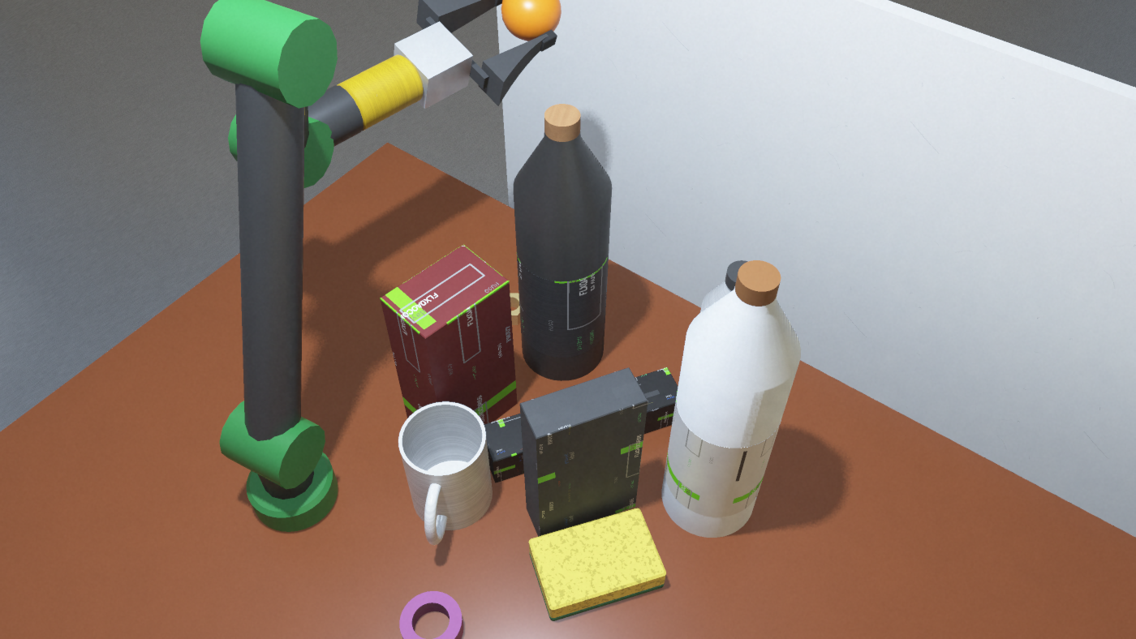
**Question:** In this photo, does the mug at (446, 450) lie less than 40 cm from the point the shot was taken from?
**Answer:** no

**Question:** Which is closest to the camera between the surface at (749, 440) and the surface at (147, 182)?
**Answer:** the surface at (749, 440)

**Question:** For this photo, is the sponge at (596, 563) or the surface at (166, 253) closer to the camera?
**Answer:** the sponge at (596, 563)

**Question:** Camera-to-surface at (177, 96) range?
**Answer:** 235 cm

